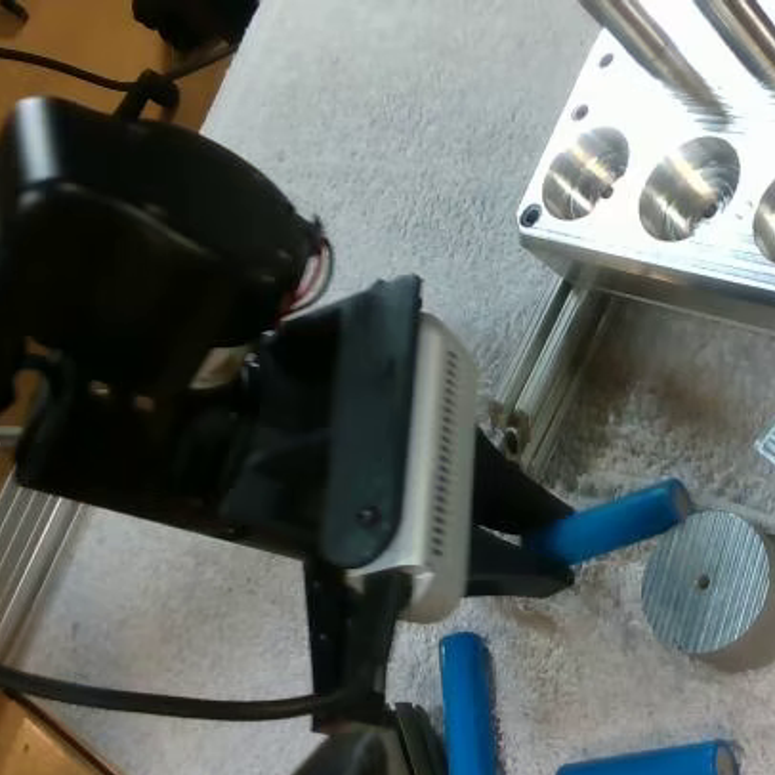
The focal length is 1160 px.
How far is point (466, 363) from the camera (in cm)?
33.4
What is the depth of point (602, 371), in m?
0.48
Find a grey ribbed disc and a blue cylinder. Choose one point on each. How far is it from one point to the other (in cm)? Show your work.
Grey ribbed disc: at (707, 573), depth ≈ 38.8 cm
Blue cylinder: at (697, 772), depth ≈ 37.9 cm
Gap in the image plane ≈ 6.4 cm
Depth gap = 38.8 - 37.9 = 0.9 cm
Straight-line distance = √(gap in the image plane² + depth gap²) = √(6.4² + 0.9²) = 6.5 cm
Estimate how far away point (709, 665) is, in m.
0.40
